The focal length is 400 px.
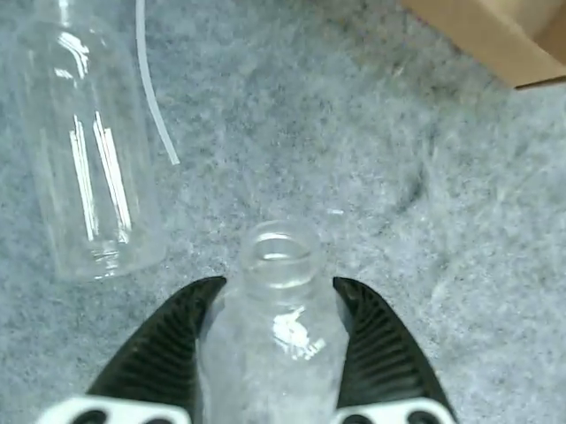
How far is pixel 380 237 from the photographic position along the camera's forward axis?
182 mm

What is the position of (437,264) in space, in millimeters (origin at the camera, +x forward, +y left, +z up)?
(185, -67, -24)

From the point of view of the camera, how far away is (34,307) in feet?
0.594

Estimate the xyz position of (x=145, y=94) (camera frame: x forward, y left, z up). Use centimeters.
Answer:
(16.9, 6.2, 5.0)

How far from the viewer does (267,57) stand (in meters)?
0.168

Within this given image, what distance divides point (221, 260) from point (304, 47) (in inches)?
3.92

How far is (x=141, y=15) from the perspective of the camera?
0.537 ft

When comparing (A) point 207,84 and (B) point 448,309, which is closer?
(A) point 207,84

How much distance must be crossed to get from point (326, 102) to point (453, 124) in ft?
0.184

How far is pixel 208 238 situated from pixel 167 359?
0.095 metres

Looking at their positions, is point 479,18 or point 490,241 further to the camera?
point 490,241

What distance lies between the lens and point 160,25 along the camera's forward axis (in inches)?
6.48

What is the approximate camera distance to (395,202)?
0.180 metres

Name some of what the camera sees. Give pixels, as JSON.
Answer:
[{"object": "open-necked bottle", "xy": [279, 258]}]

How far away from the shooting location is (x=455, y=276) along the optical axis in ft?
0.612

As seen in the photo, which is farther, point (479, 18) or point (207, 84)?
point (207, 84)

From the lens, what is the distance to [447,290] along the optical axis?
7.38 inches

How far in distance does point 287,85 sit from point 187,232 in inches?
3.09
